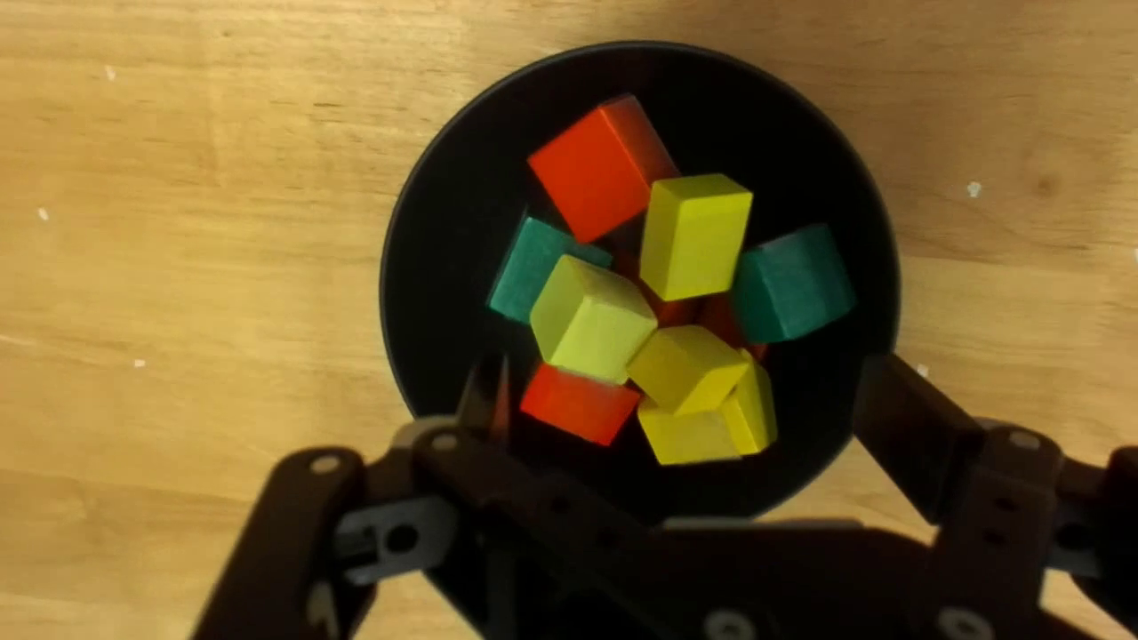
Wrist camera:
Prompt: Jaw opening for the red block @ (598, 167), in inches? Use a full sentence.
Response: The red block @ (598, 167) is approximately 1.7 in in width.

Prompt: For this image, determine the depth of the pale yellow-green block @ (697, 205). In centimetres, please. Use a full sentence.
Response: The camera sees the pale yellow-green block @ (697, 205) at a depth of 20.1 cm.

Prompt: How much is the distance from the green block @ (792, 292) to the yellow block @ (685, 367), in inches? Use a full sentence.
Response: Going straight from the green block @ (792, 292) to the yellow block @ (685, 367) covers 1.7 in.

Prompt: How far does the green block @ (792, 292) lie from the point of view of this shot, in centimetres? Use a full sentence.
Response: The camera is separated from the green block @ (792, 292) by 21.9 cm.

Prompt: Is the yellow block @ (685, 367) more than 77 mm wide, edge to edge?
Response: No

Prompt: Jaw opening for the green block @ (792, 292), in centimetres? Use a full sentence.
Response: The width across the green block @ (792, 292) works out to 3.9 cm.

